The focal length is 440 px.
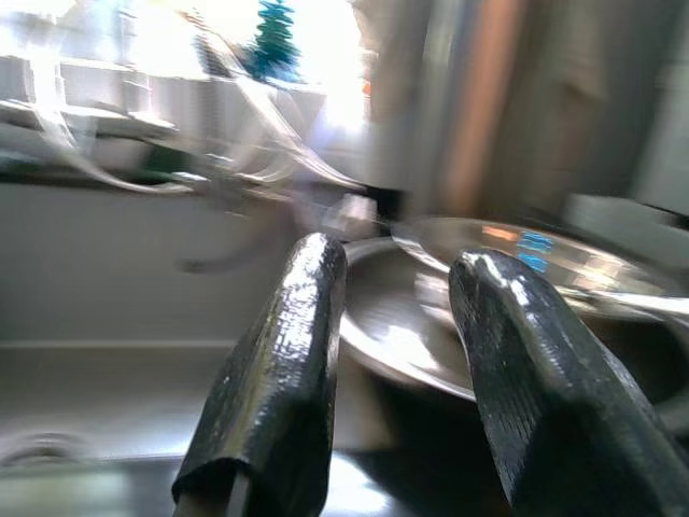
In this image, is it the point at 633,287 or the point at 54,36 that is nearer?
the point at 633,287

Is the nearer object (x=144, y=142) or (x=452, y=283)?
(x=452, y=283)

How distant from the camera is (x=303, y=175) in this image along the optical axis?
1.683 ft

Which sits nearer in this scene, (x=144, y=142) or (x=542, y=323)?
(x=542, y=323)

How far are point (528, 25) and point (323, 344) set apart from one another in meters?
0.378

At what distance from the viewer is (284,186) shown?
0.471 m

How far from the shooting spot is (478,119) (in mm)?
372

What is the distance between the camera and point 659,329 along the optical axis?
199 millimetres

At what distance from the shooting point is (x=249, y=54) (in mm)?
416

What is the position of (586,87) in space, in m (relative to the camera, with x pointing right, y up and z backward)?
(0.270, 0.182, -0.481)

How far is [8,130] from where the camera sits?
488 mm

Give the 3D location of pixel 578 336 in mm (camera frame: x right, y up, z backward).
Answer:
(34, -13, -63)

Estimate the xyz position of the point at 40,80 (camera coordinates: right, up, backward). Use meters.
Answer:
(-0.333, 0.185, -0.469)

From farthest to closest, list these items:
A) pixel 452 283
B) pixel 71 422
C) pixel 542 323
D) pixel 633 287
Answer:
pixel 71 422, pixel 633 287, pixel 452 283, pixel 542 323

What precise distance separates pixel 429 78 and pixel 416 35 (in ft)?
0.242

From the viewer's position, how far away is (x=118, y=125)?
1.631 ft

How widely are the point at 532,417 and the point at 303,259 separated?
4.6 cm

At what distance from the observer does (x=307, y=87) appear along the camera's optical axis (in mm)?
553

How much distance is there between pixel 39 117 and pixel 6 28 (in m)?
0.156

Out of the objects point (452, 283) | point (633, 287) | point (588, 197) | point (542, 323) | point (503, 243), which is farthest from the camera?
point (588, 197)

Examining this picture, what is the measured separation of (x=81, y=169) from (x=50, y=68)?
120 mm

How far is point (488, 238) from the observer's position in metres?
0.297

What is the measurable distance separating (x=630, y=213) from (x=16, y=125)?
2.401ft
